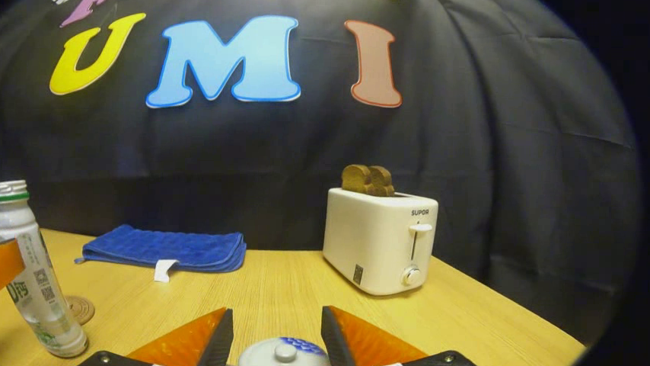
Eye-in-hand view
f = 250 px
Depth of the folded blue towel at 164,250 from the viewer? 0.380 m
Depth to point 457,178, please. 0.587 m
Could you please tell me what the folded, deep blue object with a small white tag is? A folded cloth or towel
Where along the depth axis is the table at 270,292, counting from the camera? 0.328 m
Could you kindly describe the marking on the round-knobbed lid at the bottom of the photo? It has a blue pattern on a white background.
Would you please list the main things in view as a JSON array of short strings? ["toaster", "bread slices", "blue towel", "white bottle", "round brown coaster", "white lid with a knob", "wooden table", "black curtain", "colorful letters", "orange and black gripper fingers"]
Find the distance between the white toaster at 380,238 and the camera. 0.327 m
